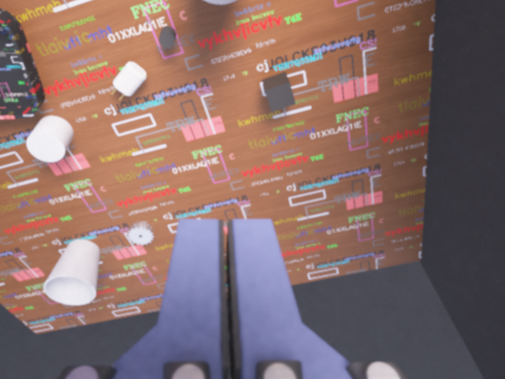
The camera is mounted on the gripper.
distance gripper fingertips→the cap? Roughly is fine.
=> About 41 cm.
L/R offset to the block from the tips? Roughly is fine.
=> Right by 9 cm.
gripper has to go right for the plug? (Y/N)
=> N.
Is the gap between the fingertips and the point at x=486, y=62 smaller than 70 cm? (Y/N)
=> Y.
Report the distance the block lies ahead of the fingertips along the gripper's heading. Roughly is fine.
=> About 39 cm.
